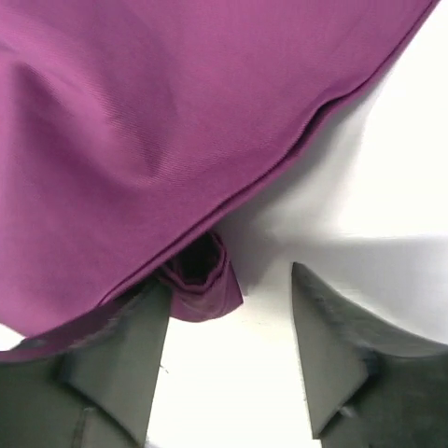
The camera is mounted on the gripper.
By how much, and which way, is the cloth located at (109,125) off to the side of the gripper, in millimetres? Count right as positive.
-46
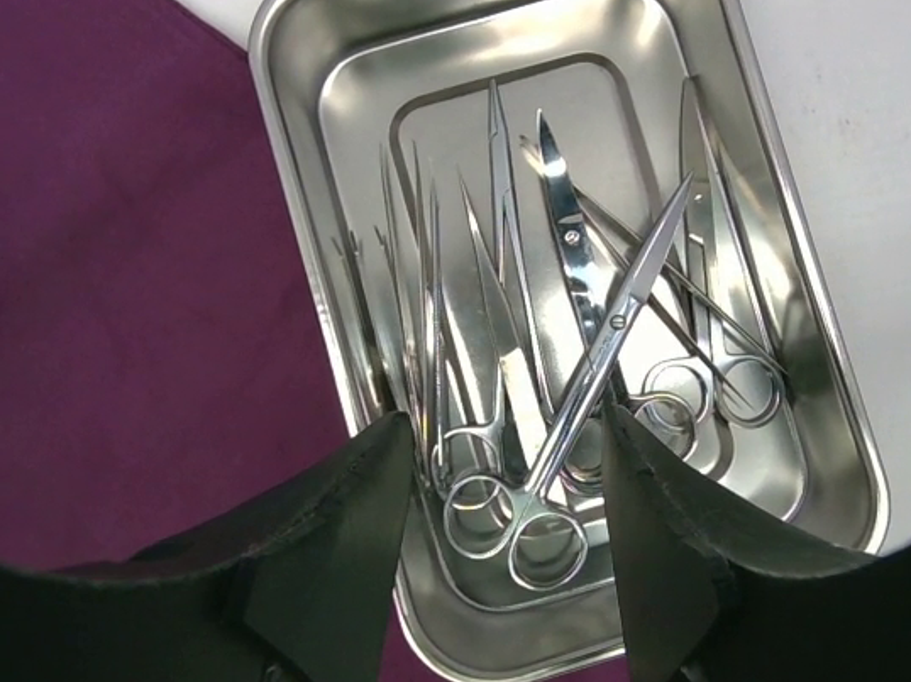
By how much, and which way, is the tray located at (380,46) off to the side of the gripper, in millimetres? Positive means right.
-51
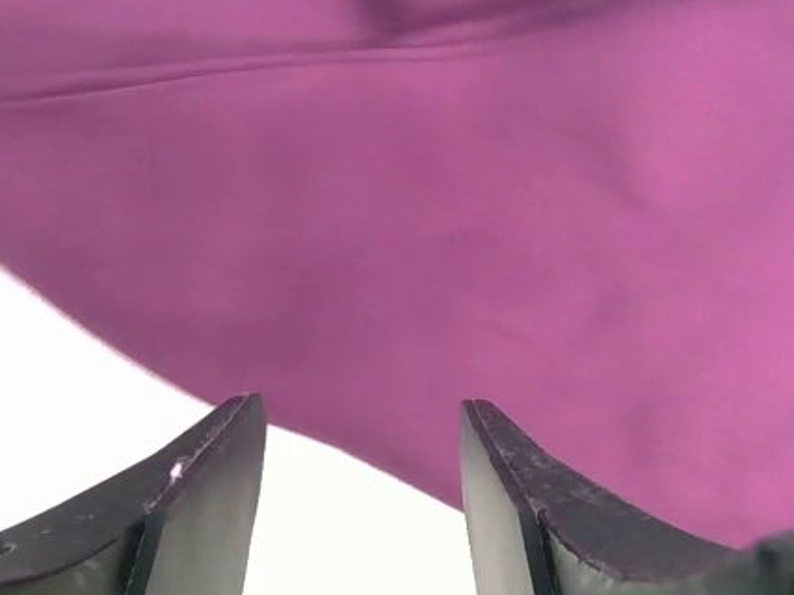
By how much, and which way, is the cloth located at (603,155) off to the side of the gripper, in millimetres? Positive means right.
72
